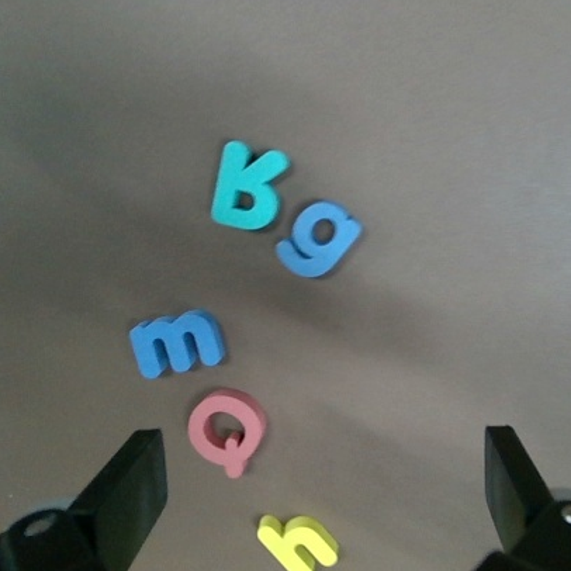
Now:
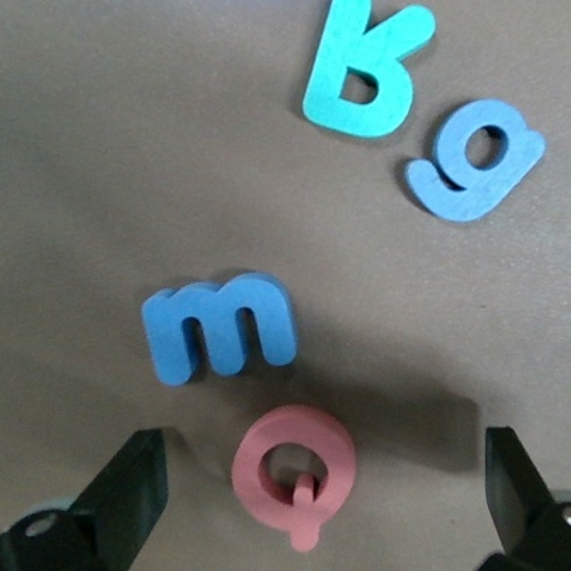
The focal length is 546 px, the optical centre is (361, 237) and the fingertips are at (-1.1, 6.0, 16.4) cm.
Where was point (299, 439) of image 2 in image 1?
[226, 409]
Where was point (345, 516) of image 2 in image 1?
[258, 454]
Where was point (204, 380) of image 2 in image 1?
[168, 375]
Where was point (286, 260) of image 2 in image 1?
[213, 301]
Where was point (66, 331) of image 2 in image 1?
[88, 347]
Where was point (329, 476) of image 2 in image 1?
[246, 430]
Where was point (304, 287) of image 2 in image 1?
[225, 316]
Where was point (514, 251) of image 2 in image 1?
[350, 292]
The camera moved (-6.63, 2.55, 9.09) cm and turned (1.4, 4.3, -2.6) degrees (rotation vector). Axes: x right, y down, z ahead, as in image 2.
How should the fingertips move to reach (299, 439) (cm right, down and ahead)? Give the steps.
Match in image 1: (226, 409)
Lens distortion: small
Corrected for the turn = (226, 409) rotated by (-1.4, -4.3, 2.6) degrees = (172, 420)
Parallax in x = 172 - 299 = -127 px
Pixels from centre = 172 - 361 = -189 px
Depth = (focal length * move right - pixels from centre * move ahead) / parallax = (546 * (-6.63) - (-189) * 9.09) / (-127) = (-3619.98 - (-1718.01)) / (-127) = -1901.97 / (-127) = 15.0 cm
Right of the camera = (x - centre x) * depth / focal length = (299 - 361) * 15.0 / 546 = -1.7 cm
Down from the camera = (y - centre y) * depth / focal length = (439 - 237) * 15.0 / 546 = 5.5 cm
Offset = (right, down, depth) - fingertips = (-1.7, 5.5, 15.0) - (-1.1, 6.0, 16.4) = (-0.6, -0.5, -1.4) cm
Would the fingertips close on that exact spot? yes
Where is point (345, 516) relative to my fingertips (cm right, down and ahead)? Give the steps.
Match in image 1: (258, 454)
Lens distortion: small
Corrected for the turn = (258, 454) rotated by (-1.4, -4.3, 2.6) degrees = (203, 468)
Parallax in x = 203 - 345 = -142 px
Pixels from centre = 203 - 361 = -158 px
Depth = (focal length * move right - pixels from centre * move ahead) / parallax = (546 * (-6.63) - (-158) * 9.09) / (-142) = (-3619.98 - (-1436.22)) / (-142) = -2183.76 / (-142) = 15.4 cm
Right of the camera = (x - centre x) * depth / focal length = (345 - 361) * 15.4 / 546 = -0.5 cm
Down from the camera = (y - centre y) * depth / focal length = (516 - 237) * 15.4 / 546 = 7.9 cm
Offset = (right, down, depth) - fingertips = (-0.5, 7.9, 15.4) - (-1.1, 6.0, 16.4) = (0.6, 1.9, -1.0) cm
Would the fingertips close on that exact spot? no
